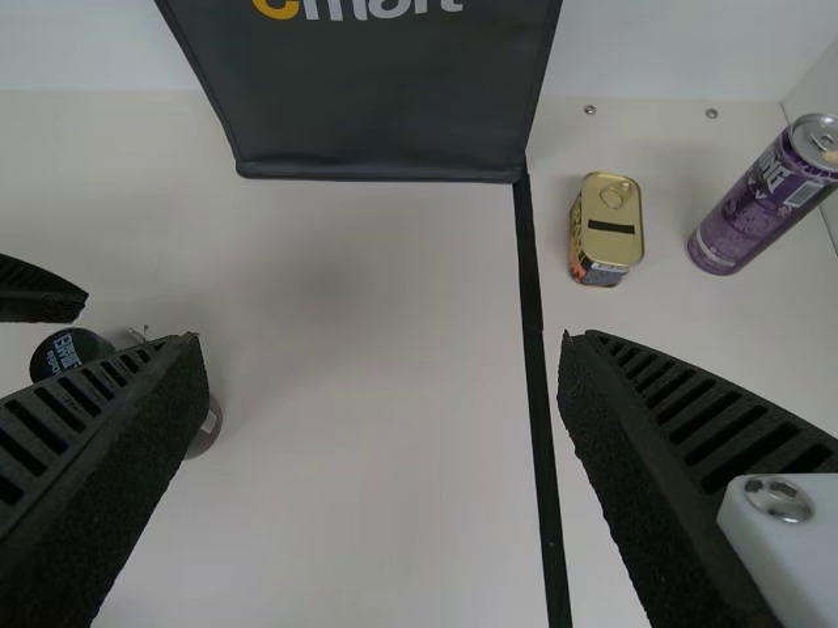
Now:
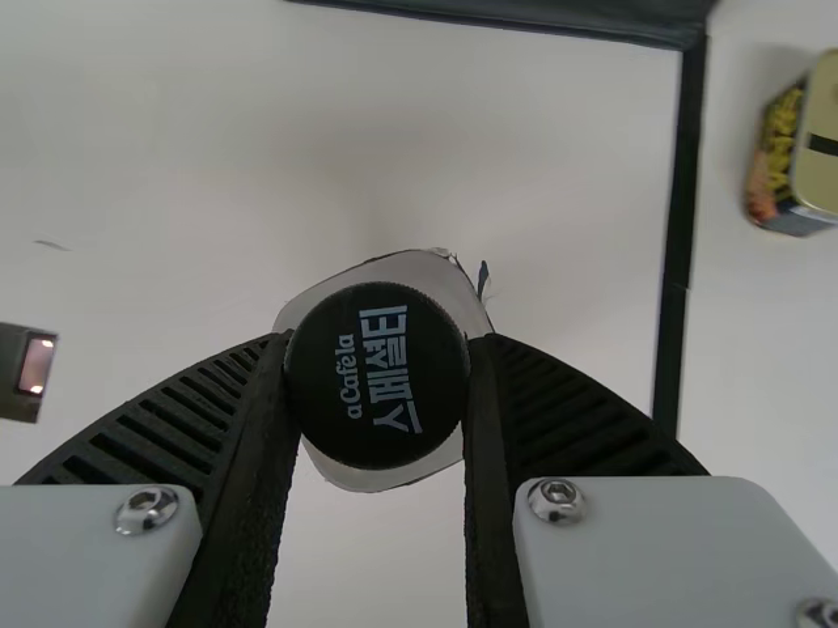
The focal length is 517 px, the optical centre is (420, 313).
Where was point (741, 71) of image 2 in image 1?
[552, 192]
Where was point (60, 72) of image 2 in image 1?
[91, 237]
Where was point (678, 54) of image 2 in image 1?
[510, 186]
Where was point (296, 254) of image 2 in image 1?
[262, 338]
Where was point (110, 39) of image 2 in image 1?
[127, 214]
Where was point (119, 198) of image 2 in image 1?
[131, 314]
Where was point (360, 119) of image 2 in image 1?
[303, 246]
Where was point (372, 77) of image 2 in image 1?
[309, 220]
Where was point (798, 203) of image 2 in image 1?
[591, 261]
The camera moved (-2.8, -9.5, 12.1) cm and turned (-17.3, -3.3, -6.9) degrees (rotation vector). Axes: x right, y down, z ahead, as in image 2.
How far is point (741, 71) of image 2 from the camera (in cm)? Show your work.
Same point in image 1: (552, 192)
Lens distortion: small
Corrected for the turn = (552, 192) rotated by (17.3, 3.3, 6.9) degrees = (629, 27)
Shift in x = 629 - 741 = -112 px
Pixels from centre = 629 - 420 = 209 px
Depth = (focal length · move right - pixels from centre · move ahead) / shift = (517 · (-2.8) - 209 · 12.1) / (-112) = (-1447.6 - 2528.9) / (-112) = -3976.5 / (-112) = 35.5 cm
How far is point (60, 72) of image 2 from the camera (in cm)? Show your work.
Same point in image 1: (91, 237)
Lens distortion: small
Corrected for the turn = (91, 237) rotated by (17.3, 3.3, 6.9) degrees = (121, 29)
Shift in x = 121 - 60 = 61 px
Pixels from centre = 121 - 420 = -299 px
Depth = (focal length · move right - pixels from centre · move ahead) / shift = (517 · (-2.8) - (-299) · 12.1) / 61 = (-1447.6 - (-3617.9)) / 61 = 2170.3 / 61 = 35.6 cm
